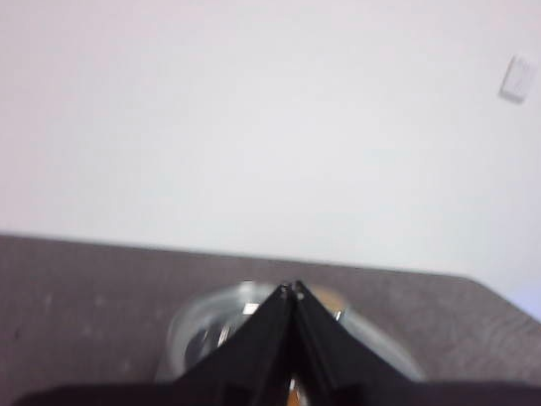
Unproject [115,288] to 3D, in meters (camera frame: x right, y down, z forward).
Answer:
(-0.235, 0.130, 0.700)

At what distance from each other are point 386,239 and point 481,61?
18.18 inches

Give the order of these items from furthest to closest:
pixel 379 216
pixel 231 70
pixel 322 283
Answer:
1. pixel 379 216
2. pixel 322 283
3. pixel 231 70

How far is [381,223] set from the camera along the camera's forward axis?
1.069 m

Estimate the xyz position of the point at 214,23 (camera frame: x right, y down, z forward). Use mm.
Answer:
(-95, -309, 785)

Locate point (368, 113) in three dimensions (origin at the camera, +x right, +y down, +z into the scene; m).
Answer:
(0.209, -0.190, 0.950)

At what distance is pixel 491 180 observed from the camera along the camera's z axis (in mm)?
1141

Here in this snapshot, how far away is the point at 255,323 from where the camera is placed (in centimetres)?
10.2

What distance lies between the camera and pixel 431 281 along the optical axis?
43.81 inches

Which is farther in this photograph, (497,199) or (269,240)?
(497,199)

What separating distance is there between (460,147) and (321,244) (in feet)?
1.351

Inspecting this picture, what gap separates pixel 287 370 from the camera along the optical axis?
11.6 cm

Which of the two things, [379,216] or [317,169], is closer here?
[317,169]

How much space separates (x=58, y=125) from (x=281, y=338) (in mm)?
758

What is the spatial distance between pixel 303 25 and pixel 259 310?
2.667ft

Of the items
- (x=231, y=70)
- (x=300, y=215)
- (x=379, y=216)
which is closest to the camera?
(x=231, y=70)

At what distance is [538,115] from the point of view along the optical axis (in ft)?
3.668

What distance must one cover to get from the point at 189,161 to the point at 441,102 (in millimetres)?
577

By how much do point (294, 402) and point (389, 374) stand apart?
12.26 inches

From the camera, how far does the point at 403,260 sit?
44.73 inches

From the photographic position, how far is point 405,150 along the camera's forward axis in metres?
1.016

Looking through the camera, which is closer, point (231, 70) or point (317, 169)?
point (231, 70)

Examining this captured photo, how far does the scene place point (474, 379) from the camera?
708 mm
